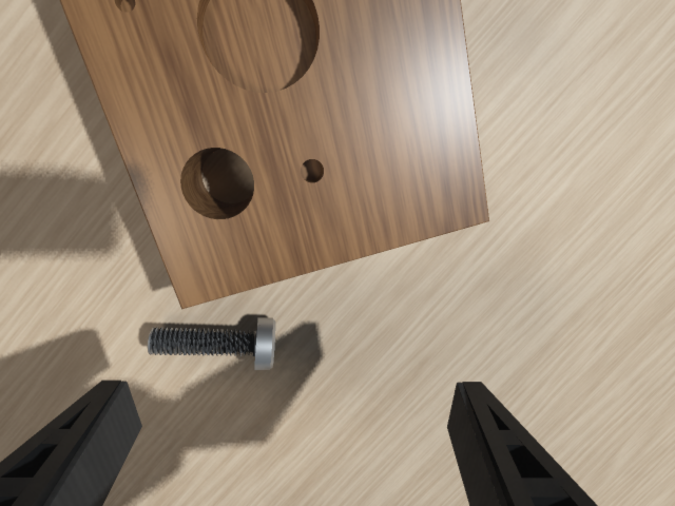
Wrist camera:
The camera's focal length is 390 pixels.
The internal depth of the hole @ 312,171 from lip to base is 0.3 inches.
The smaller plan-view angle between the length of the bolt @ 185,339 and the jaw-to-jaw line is 6°.
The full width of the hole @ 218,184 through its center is 0.8 inches.
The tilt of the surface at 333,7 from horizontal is 0°.
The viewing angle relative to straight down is 18°.
